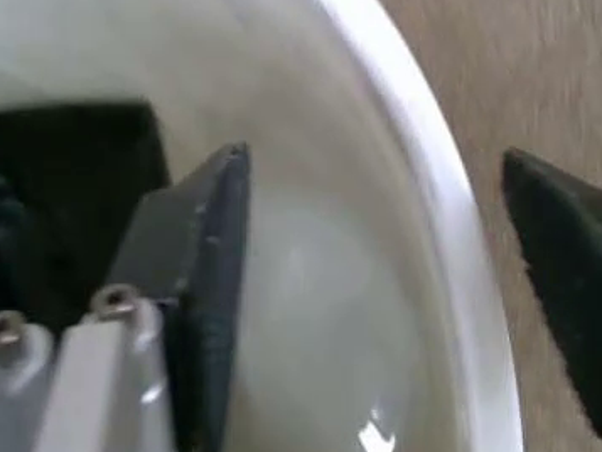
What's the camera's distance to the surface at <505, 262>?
36.7 cm
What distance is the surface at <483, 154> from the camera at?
37.8 cm
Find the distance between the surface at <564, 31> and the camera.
37.1 cm
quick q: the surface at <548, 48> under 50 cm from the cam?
yes
